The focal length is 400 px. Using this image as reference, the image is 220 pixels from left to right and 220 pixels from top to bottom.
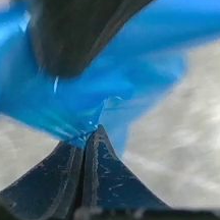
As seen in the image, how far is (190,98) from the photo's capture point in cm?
41.3

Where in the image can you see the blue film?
(77, 79)

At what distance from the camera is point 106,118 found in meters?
0.153

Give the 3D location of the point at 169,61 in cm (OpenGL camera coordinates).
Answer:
(2.6, 2.1, -17.3)

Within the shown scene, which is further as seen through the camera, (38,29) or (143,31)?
(143,31)

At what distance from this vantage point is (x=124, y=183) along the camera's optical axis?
0.300 ft

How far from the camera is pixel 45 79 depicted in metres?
0.129

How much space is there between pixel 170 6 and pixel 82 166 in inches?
3.15

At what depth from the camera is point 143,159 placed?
39.1cm

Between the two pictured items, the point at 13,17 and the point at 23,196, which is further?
the point at 13,17

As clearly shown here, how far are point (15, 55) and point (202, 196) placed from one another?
11.80 inches

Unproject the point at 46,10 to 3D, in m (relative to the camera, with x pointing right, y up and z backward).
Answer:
(-0.017, 0.026, -0.103)

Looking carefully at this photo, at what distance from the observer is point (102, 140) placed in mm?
125

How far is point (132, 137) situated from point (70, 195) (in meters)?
0.315

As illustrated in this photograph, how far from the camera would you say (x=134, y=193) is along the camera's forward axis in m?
0.086

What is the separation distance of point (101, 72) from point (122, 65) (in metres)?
0.010

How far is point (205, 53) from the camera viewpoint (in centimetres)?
43.2

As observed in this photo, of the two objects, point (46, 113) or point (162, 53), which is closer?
point (46, 113)
